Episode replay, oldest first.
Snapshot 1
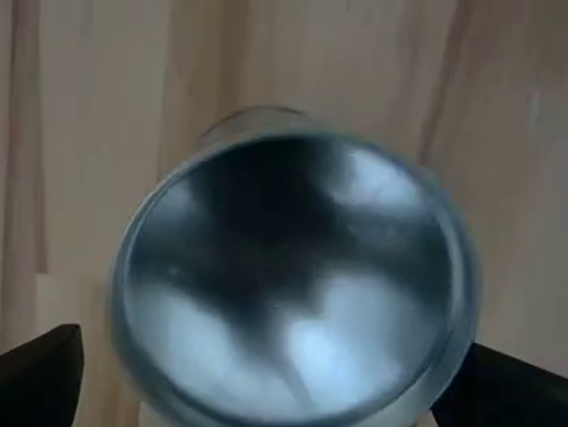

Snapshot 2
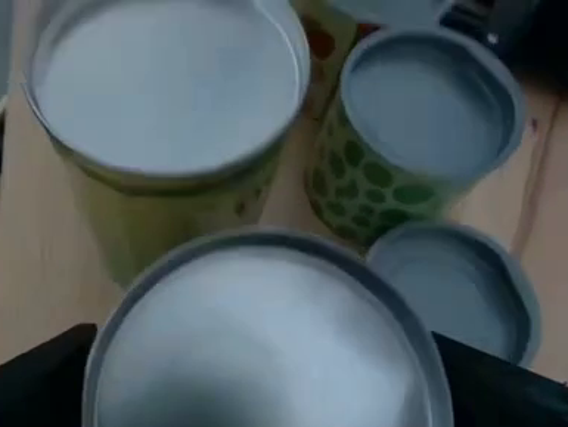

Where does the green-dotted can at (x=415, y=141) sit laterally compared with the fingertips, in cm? right: 5.6 centimeters
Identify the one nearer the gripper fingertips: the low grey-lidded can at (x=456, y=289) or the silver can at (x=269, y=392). the silver can
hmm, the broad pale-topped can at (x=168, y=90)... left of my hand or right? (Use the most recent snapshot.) left
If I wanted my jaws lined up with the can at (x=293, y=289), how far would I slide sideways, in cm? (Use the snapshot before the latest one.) right: 0.3 centimeters
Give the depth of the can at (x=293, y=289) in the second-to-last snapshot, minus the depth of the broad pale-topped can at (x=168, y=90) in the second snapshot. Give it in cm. -2.8 centimeters
